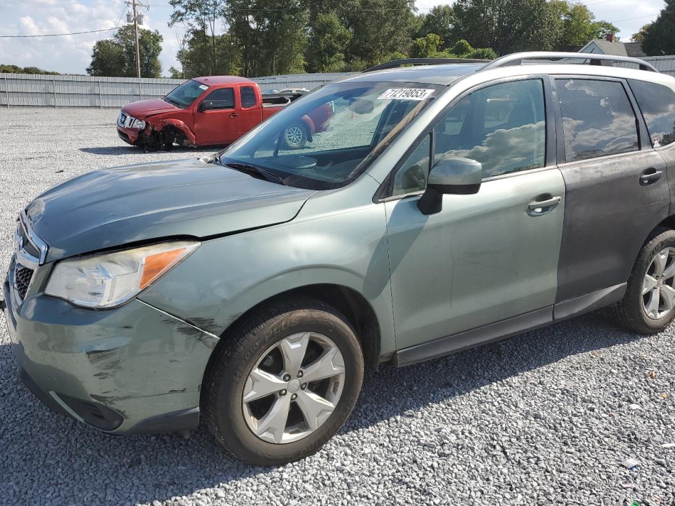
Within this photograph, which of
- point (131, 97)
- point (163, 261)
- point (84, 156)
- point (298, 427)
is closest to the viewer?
point (163, 261)

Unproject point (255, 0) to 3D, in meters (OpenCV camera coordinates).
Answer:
(-7.97, -24.67, 60.85)

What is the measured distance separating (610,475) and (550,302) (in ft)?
3.55

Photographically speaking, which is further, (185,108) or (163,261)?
(185,108)

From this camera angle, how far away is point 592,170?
371 centimetres

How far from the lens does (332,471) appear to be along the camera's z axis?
9.44 feet

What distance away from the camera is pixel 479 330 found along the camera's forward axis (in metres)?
3.39

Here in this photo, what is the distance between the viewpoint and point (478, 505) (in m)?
2.65

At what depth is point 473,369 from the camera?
3.89 m

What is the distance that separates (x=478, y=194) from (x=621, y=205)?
1.17 metres

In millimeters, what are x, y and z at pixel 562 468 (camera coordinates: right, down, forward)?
(1044, 1002, 2898)

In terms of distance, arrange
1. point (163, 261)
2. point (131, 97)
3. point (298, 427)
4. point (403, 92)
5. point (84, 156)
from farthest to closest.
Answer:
point (131, 97) > point (84, 156) > point (403, 92) > point (298, 427) > point (163, 261)

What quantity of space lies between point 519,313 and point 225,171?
1.84m

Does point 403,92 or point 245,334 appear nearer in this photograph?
point 245,334

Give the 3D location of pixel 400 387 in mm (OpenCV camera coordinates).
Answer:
(372, 787, 3667)

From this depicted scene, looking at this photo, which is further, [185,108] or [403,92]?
[185,108]

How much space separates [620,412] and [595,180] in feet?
4.38

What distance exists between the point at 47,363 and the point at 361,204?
149 cm

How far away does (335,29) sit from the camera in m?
63.9

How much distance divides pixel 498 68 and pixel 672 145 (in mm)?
1547

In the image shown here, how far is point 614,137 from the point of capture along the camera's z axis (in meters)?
3.93

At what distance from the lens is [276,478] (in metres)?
2.82

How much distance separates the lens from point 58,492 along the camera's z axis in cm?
269
